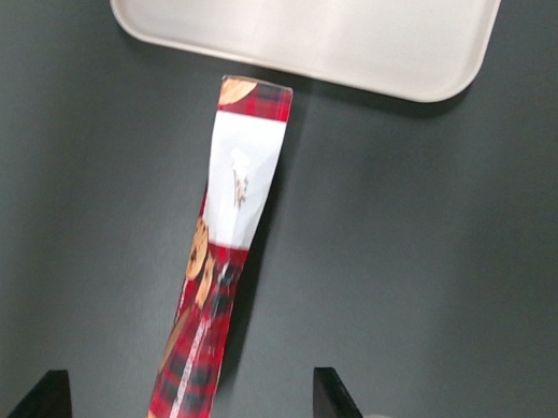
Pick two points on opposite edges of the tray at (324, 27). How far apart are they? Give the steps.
Real span ≈ 24.6 cm
Edge pixels: (136, 38), (489, 38)
Span in the image = 489 − 136 = 353 px
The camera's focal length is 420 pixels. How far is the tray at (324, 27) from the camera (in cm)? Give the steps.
Distance = focal length × real span ÷ span in the image = 420 × 24.6 ÷ 353 = 29.3 cm
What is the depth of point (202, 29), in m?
0.30
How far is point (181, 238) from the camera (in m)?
0.32
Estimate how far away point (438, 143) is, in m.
0.29
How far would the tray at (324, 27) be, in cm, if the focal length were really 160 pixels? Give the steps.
Distance = focal length × real span ÷ span in the image = 160 × 24.6 ÷ 353 = 11.2 cm
